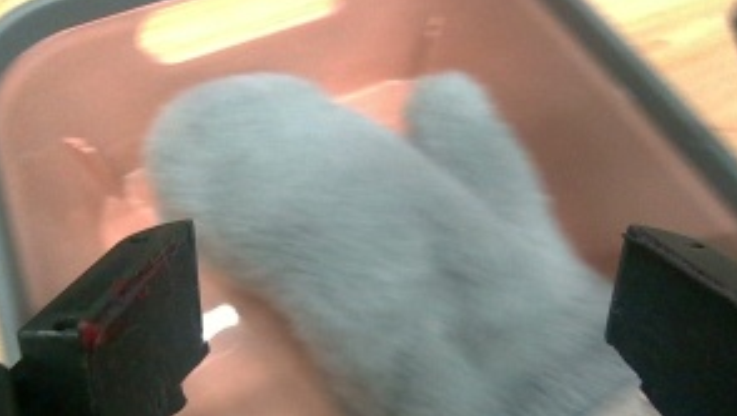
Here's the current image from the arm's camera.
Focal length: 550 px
Operator: Guess how far the mitten @ (x=389, y=249) is from the lens.
(A) 73.9 cm
(B) 27.1 cm
(C) 16.4 cm
(D) 44.8 cm
Robot: (C)
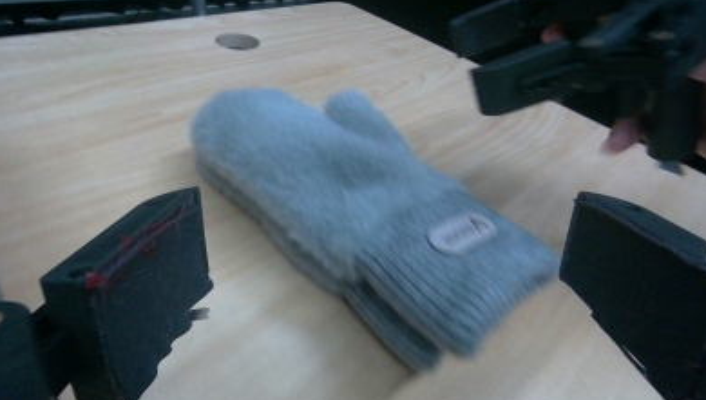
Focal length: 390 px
Operator: Guess how far the mitten @ (x=362, y=221) is from the lens.
(A) 54.0 cm
(B) 19.6 cm
(C) 32.6 cm
Robot: (B)
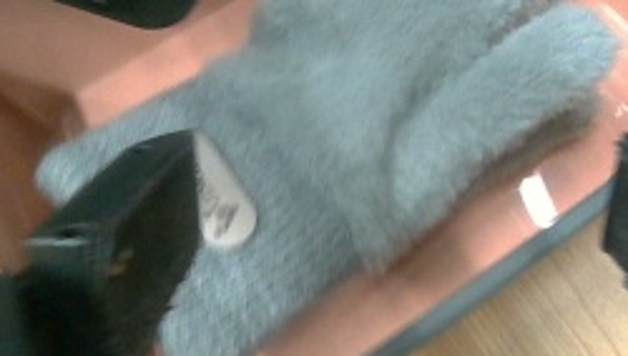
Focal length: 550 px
Operator: Guess how far the mitten @ (x=408, y=76) is from the lens.
(A) 37.6 cm
(B) 17.3 cm
(C) 25.5 cm
(D) 55.4 cm
Robot: (B)
